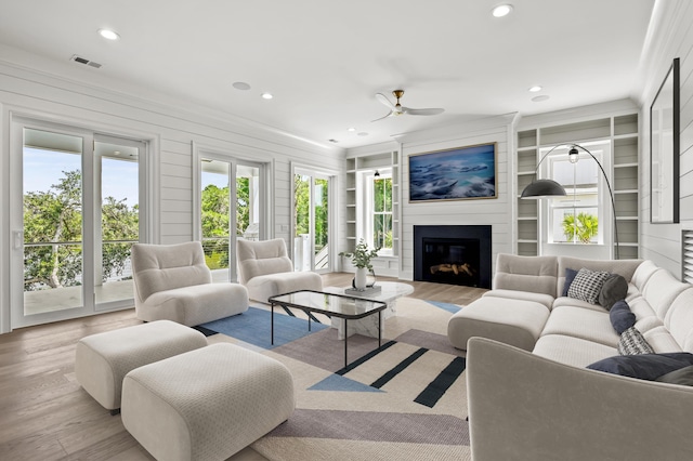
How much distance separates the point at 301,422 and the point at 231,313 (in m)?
2.33

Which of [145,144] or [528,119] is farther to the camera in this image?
[528,119]

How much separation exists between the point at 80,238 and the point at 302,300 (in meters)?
2.90

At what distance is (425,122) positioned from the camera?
19.6 feet

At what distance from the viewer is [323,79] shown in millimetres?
4156

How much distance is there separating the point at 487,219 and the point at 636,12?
11.2ft

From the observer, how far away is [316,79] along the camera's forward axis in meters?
4.16

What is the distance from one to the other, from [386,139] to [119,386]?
613cm

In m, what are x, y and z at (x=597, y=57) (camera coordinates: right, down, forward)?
(2.66, -1.83, 3.66)

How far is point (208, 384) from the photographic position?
1587 millimetres

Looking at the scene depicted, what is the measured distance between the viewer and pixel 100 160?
14.0 ft

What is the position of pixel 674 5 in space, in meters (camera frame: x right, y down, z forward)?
(2.48, -1.70, 2.62)

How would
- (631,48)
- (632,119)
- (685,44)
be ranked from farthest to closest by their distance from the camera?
(632,119)
(631,48)
(685,44)

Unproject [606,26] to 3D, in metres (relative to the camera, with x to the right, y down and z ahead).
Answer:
(2.32, -1.82, 3.08)

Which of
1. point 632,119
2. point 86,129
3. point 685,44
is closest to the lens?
point 685,44

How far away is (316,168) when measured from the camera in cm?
714

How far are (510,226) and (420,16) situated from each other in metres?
3.82

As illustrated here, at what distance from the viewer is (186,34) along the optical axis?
124 inches

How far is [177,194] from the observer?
15.8 ft

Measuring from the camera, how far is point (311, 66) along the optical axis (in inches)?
150

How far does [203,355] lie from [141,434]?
0.42 metres

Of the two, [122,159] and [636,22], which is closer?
[636,22]
